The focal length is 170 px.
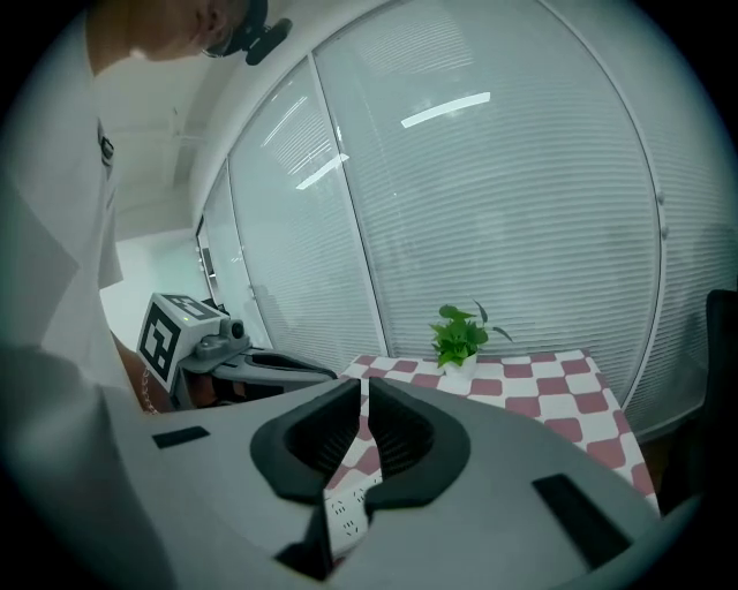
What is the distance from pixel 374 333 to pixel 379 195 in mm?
556

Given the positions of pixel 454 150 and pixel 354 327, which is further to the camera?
pixel 354 327

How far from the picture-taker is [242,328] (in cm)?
17.6

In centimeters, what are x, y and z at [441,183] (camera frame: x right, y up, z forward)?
(21.9, 33.0, 46.4)

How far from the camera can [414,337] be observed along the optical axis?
26.27 inches

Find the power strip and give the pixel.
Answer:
[347, 513]

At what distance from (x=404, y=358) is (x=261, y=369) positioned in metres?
0.575

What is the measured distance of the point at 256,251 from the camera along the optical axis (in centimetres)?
105.3

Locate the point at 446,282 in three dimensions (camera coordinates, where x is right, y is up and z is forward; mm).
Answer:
(256, 27, 549)

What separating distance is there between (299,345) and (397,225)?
0.965 metres

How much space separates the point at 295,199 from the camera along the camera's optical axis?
2.477 ft

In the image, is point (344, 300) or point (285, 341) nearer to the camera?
point (344, 300)

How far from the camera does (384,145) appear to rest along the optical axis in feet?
1.650

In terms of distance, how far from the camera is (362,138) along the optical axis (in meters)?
0.527

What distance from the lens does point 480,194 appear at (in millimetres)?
418

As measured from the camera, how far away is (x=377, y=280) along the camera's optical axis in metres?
0.673

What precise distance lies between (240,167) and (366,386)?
1587mm

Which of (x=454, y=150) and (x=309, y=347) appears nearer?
(x=454, y=150)
